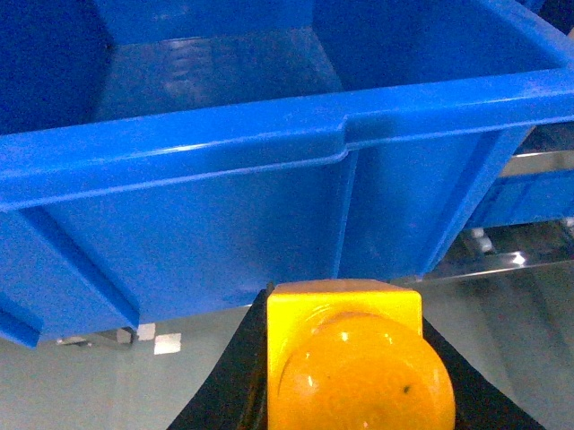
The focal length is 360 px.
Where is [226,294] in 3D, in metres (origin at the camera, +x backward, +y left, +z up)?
(-0.237, 0.043, -0.047)

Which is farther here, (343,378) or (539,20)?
(539,20)

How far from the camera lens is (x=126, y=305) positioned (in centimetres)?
22.1

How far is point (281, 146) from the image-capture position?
0.414ft

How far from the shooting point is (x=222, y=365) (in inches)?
2.61

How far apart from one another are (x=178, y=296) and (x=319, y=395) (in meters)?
0.19

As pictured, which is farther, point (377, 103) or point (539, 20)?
point (539, 20)

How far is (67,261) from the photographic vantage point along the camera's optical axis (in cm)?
16.3

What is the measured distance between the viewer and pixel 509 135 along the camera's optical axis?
0.17 m

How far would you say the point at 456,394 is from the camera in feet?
0.20

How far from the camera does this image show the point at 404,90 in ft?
0.46

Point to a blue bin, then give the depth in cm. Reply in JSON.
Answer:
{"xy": [270, 144], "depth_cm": 12.5}

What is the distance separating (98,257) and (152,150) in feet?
0.29

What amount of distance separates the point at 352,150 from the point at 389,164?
2.6 centimetres

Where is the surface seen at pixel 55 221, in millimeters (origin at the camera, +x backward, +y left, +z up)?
(-152, 100, 0)

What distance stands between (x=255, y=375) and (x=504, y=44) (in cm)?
20.1

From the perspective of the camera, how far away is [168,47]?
529 millimetres

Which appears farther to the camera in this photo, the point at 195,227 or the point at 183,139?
the point at 195,227
